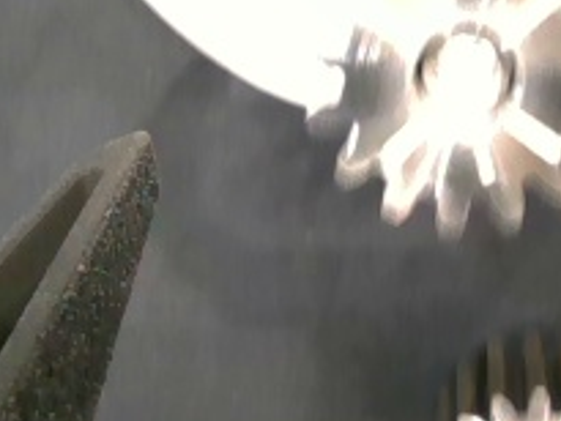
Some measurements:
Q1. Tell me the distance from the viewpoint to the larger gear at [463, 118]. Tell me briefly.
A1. The distance between the lens and the larger gear at [463, 118] is 15.6cm.

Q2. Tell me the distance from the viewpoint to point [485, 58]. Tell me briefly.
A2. The distance between the lens and point [485, 58] is 15.7cm.

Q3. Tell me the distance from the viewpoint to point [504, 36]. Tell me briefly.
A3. The distance between the lens and point [504, 36] is 15.5cm.

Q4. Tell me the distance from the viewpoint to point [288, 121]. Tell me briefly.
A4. The distance between the lens and point [288, 121] is 18.3cm.

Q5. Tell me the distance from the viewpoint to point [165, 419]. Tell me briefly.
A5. The distance between the lens and point [165, 419] is 21.8cm.

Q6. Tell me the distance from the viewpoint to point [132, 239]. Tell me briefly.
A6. The distance between the lens and point [132, 239] is 11.9cm.

